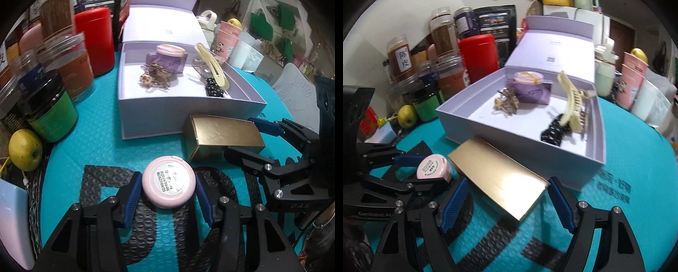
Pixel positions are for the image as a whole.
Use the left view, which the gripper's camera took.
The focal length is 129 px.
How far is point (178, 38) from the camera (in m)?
0.242
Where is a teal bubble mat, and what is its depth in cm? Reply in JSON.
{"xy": [100, 133], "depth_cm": 14.7}
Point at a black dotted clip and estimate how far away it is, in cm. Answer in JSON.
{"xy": [215, 90], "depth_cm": 20.2}
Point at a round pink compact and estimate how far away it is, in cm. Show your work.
Location: (169, 183)
Opposite edges: (144, 193), (193, 170)
Apparent size = √((193 − 144)² + (193 − 170)²) = 54 px
True size ≈ 4.7 cm
Depth = focal length × true size ÷ apparent size = 129 × 4.7 ÷ 54 = 11.2 cm
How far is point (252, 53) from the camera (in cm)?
33.0
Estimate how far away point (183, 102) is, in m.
0.123
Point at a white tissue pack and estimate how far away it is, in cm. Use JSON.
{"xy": [247, 55], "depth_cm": 33.8}
